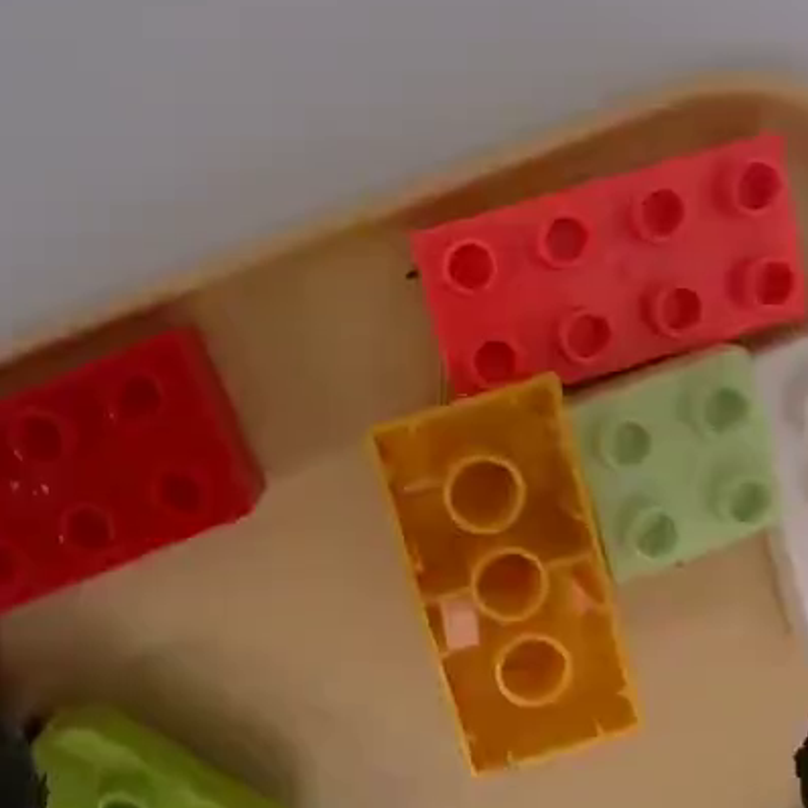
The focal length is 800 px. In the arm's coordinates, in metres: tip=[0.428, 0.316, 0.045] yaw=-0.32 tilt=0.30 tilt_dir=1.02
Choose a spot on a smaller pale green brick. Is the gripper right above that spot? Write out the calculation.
Smaller pale green brick: at (677, 463)
Where the gripper would land: (399, 593)
Error right in the picture ~ 0.047 m
Error up in the picture ~ 0.028 m
Picture right, in the arm's axes = (cos(yaw), sin(yaw)) = (cos(-0.32), sin(-0.32)) = (0.949, -0.315)
Picture up, in the arm's axes = (-sin(yaw), cos(yaw)) = (0.315, 0.949)
Move = error right * picture right + error up * picture up = 0.047 * (0.949, -0.315) + 0.028 * (0.315, 0.949) = (0.053, 0.012) m
Goal = tip + move = (0.428, 0.316) + (0.053, 0.012) = (0.481, 0.328) m
Distance to move = sqrt(0.053**2 + 0.012**2) = 0.054 m
Lined up (within 0.02 m)? 0.054 >= 0.02, so no
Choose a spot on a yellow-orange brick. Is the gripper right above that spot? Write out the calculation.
Yellow-orange brick: at (508, 585)
Where the gripper would land: (399, 593)
Error right in the picture ~ 0.017 m
Error up in the picture ~ 0.009 m
Picture right, in the arm's axes = (cos(yaw), sin(yaw)) = (cos(-0.32), sin(-0.32)) = (0.949, -0.315)
Picture up, in the arm's axes = (-sin(yaw), cos(yaw)) = (0.315, 0.949)
Move = error right * picture right + error up * picture up = 0.017 * (0.949, -0.315) + 0.009 * (0.315, 0.949) = (0.019, 0.003) m
Goal = tip + move = (0.428, 0.316) + (0.019, 0.003) = (0.447, 0.319) m
Distance to move = sqrt(0.019**2 + 0.003**2) = 0.019 m
Lined up (within 0.02 m)? 0.019 < 0.02, so yes
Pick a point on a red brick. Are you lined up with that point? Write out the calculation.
Red brick: at (626, 258)
Where the gripper would land: (399, 593)
Error right in the picture ~ 0.038 m
Error up in the picture ~ 0.062 m
Picture right, in the arm's axes = (cos(yaw), sin(yaw)) = (cos(-0.32), sin(-0.32)) = (0.949, -0.315)
Picture up, in the arm's axes = (-sin(yaw), cos(yaw)) = (0.315, 0.949)
Move = error right * picture right + error up * picture up = 0.038 * (0.949, -0.315) + 0.062 * (0.315, 0.949) = (0.056, 0.047) m
Goal = tip + move = (0.428, 0.316) + (0.056, 0.047) = (0.484, 0.363) m
Distance to move = sqrt(0.056**2 + 0.047**2) = 0.073 m
Lined up (within 0.02 m)? 0.073 >= 0.02, so no
